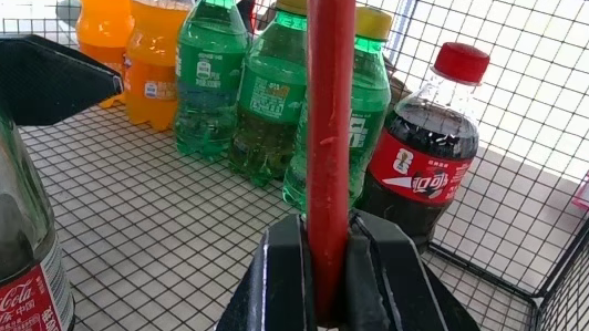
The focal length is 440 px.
sensor-to-cap at pixel (462, 62) distance:
25.8 cm
the cap at pixel (462, 62) - width:
2.9 cm
the dark soda bottle at pixel (427, 147) distance to camera:
26.9 cm
